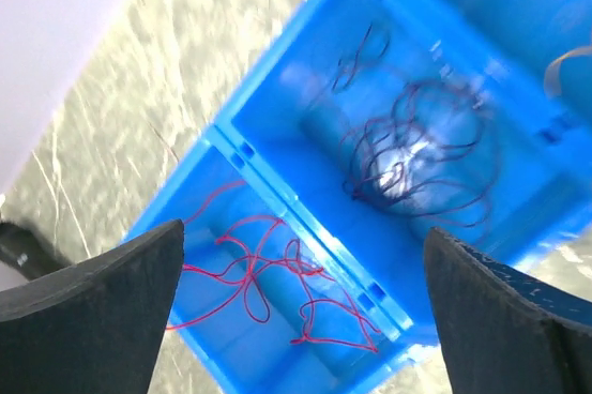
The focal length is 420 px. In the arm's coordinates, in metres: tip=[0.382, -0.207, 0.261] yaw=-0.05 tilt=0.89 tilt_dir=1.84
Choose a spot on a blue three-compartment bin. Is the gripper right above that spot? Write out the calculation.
Blue three-compartment bin: at (536, 17)
Spot straight below the gripper: (409, 190)
Error right in the image: about 0.097 m
Error up in the image: about 0.139 m
Image right, in the arm's axes = (cos(yaw), sin(yaw)) = (cos(-0.05), sin(-0.05)) = (0.999, -0.050)
Image up, in the arm's axes = (-sin(yaw), cos(yaw)) = (0.050, 0.999)
Move = error right * image right + error up * image up = 0.097 * (0.999, -0.050) + 0.139 * (0.050, 0.999) = (0.104, 0.134) m
Target = tip + move = (0.382, -0.207) + (0.104, 0.134) = (0.486, -0.073) m
Distance to move = sqrt(0.104^2 + 0.134^2) = 0.170 m
Lined up (within 0.02 m)? 0.170 >= 0.02, so no
